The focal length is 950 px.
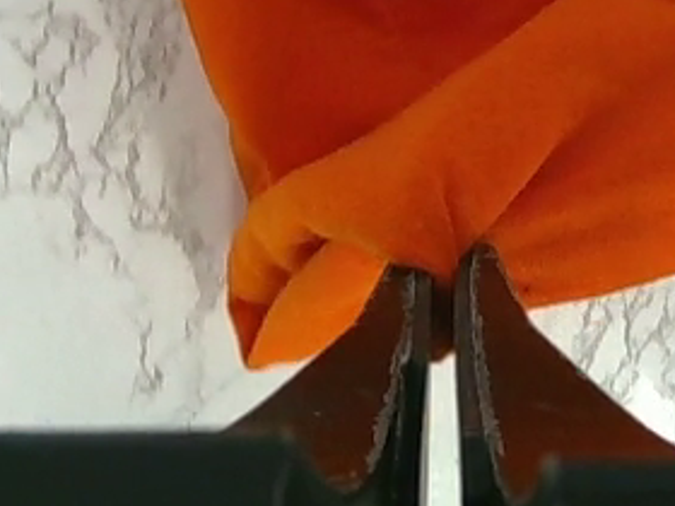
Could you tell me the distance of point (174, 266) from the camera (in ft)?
0.987

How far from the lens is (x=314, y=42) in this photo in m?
0.259

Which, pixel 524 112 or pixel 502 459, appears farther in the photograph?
pixel 524 112

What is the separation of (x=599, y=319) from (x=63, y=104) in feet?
0.666

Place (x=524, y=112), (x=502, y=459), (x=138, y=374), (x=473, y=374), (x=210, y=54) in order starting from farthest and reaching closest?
(x=138, y=374) > (x=210, y=54) > (x=524, y=112) > (x=473, y=374) > (x=502, y=459)

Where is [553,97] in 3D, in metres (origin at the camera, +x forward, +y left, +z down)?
(0.154, -0.036, -0.026)

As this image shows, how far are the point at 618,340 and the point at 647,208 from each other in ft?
0.669

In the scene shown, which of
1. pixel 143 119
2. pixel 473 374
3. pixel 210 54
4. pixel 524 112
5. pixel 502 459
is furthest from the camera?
pixel 143 119

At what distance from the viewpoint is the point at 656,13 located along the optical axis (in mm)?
163

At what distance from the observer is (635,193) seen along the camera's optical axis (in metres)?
0.163

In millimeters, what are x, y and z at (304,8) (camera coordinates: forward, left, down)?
(256, 9, -67)

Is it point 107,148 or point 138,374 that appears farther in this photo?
point 138,374

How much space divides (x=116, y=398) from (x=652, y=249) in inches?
7.69

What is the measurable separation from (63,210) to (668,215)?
0.596 feet

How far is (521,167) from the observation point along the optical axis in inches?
5.85

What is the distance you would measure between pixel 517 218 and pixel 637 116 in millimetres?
29

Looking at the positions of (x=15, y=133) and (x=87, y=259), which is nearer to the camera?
(x=15, y=133)

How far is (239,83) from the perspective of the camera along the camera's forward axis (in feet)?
0.843

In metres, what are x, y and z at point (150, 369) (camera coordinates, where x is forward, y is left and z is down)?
(0.314, 0.058, 0.036)

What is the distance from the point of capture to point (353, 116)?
0.874 ft

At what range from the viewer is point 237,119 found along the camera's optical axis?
0.262 metres

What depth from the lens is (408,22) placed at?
268mm
